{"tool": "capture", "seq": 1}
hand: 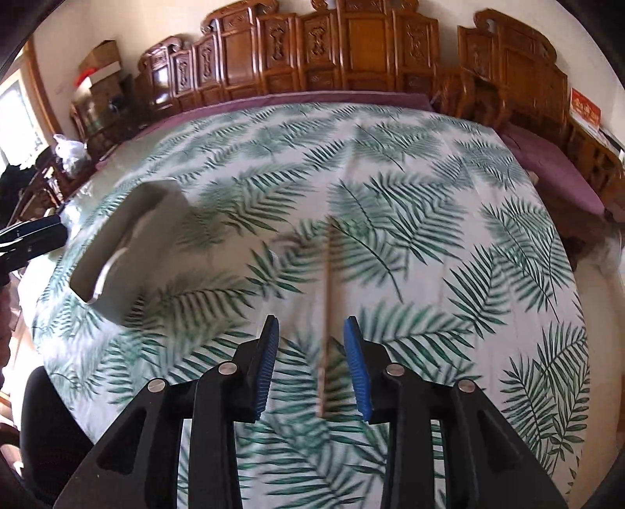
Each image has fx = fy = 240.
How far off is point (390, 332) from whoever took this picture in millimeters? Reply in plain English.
I'd say 189 millimeters.
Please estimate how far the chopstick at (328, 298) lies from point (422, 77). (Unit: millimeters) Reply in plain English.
1195 millimeters or so.
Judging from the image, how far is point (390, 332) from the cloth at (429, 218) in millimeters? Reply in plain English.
Looks like 148 millimeters.
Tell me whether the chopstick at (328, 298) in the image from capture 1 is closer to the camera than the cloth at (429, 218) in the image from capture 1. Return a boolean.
True
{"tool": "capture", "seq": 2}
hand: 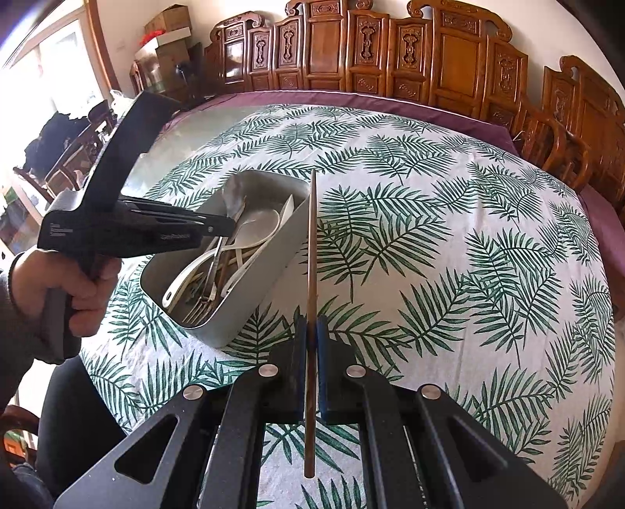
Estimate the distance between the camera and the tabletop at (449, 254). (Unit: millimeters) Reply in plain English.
About 254 millimeters from the camera.
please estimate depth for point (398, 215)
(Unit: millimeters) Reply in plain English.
Maybe 294 millimeters.
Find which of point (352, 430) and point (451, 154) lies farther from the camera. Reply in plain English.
I think point (451, 154).
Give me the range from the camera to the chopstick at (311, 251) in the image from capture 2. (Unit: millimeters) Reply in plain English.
151 millimeters.
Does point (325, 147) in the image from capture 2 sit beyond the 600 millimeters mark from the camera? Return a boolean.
False
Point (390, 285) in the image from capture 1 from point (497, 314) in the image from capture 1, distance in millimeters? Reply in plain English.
About 116 millimeters apart.
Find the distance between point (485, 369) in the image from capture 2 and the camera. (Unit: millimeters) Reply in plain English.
It's 173 millimeters away.
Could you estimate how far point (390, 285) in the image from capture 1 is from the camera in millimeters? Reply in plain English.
215 millimeters or so.
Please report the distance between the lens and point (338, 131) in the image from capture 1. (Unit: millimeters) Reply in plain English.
Approximately 412 millimeters.
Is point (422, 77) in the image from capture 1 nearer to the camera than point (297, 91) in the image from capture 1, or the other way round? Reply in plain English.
Point (422, 77) in the image from capture 1.
